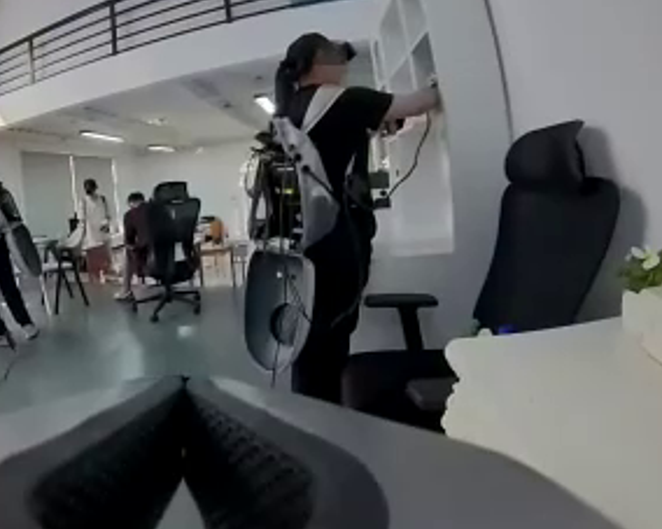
Depth comparison of the spot at (45, 306) and the spot at (99, 50): the farther is the spot at (99, 50).
The spot at (189, 164) and the spot at (115, 266) differ in depth, and the closer of them is the spot at (115, 266).
The spot at (255, 80) has a depth from the camera of 3.49 meters.
As for the spot at (141, 360) and the spot at (499, 304), the farther away is the spot at (141, 360).
